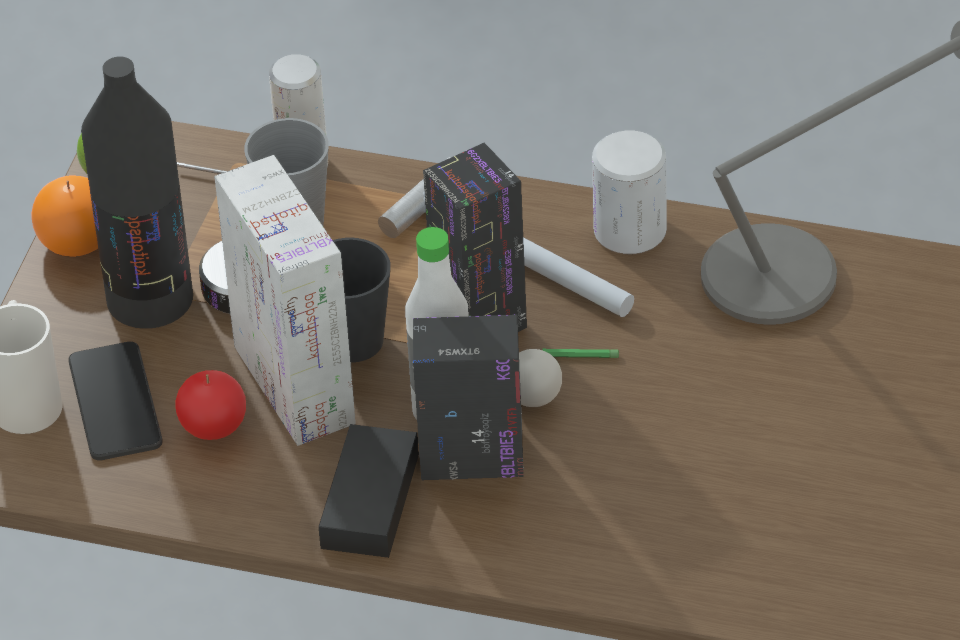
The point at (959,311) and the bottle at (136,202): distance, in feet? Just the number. 2.7
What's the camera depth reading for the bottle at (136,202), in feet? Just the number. 12.3
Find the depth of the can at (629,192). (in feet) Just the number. 12.7
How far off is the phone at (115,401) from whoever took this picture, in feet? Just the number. 12.5
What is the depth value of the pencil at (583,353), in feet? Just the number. 12.6
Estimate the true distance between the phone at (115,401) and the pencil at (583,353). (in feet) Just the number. 1.5
